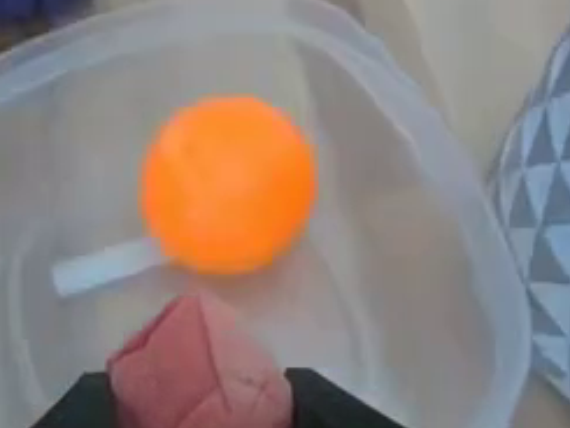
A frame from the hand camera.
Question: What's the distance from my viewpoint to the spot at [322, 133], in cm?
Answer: About 28.4cm from the camera.

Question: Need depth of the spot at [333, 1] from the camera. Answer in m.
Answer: Estimated at 0.316m.

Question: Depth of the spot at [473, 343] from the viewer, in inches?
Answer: 9.7in or so.

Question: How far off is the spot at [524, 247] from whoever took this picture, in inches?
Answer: 8.5in from the camera.

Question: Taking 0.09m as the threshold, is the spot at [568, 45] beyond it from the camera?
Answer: yes

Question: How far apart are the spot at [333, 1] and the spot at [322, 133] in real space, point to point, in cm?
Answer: approx 6.4cm

